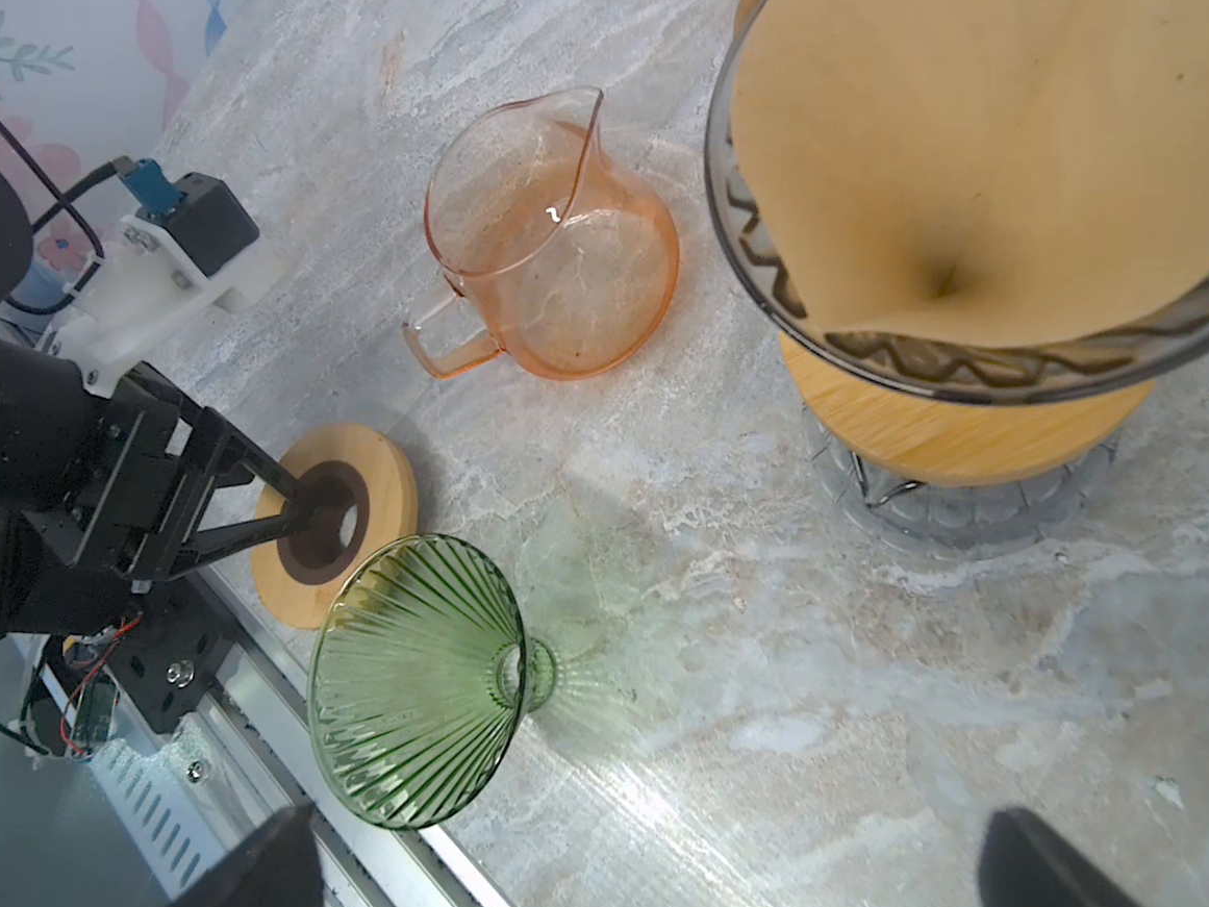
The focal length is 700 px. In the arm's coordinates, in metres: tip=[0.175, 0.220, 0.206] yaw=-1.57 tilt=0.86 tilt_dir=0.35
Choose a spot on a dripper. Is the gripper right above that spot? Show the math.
Dripper: at (1004, 357)
Where the gripper would land: (835, 748)
Gap right in the picture ≈ 0.056 m
Gap up in the picture ≈ 0.068 m
Picture right, in the arm's axes = (cos(yaw), sin(yaw)) = (cos(-1.57), sin(-1.57)) = (0.001, -1.000)
Picture up, in the arm's axes = (-sin(yaw), cos(yaw)) = (1.000, 0.001)
Move = gap right * picture right + gap up * picture up = 0.056 * (0.001, -1.000) + 0.068 * (1.000, 0.001) = (0.068, -0.056) m
Goal = tip + move = (0.175, 0.220) + (0.068, -0.056) = (0.243, 0.164) m
Length of the move = sqrt(0.068^2 + (-0.056)^2) = 0.088 m
Lined up (within 0.02 m)? 0.088 >= 0.02, so no
